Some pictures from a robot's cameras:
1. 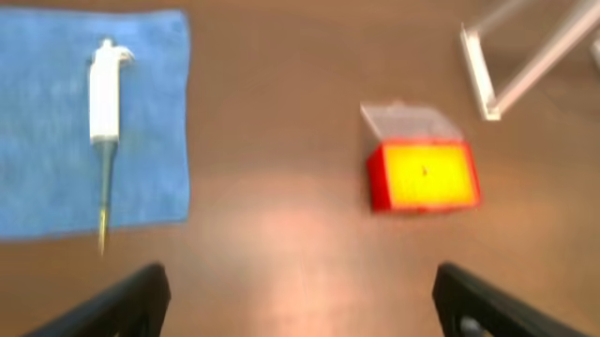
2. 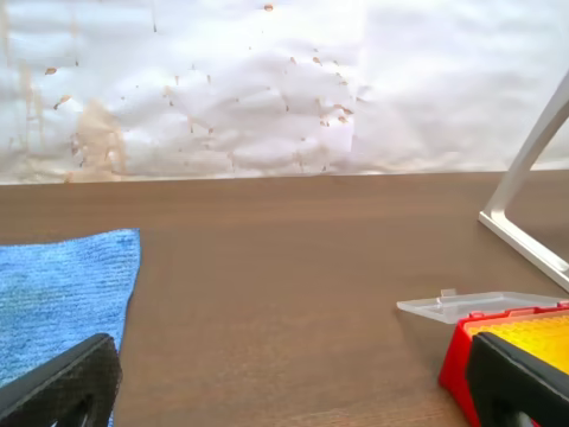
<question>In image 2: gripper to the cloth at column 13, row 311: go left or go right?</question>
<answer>left</answer>
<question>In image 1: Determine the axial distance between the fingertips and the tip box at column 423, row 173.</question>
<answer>approximately 28.0 cm</answer>
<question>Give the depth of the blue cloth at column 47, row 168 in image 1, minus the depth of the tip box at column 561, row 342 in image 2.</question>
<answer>9.6 cm</answer>
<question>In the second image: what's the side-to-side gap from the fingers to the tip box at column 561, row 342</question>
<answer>right by 18.6 cm</answer>
